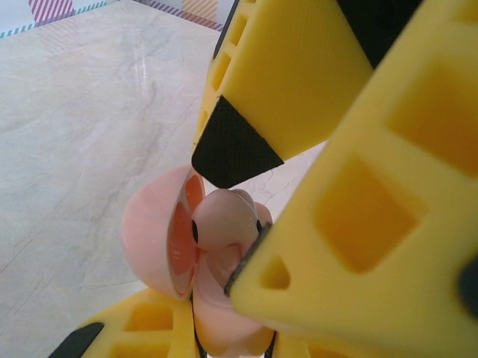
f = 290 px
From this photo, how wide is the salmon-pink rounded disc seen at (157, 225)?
0.017 m
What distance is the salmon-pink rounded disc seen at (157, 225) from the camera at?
0.067 m
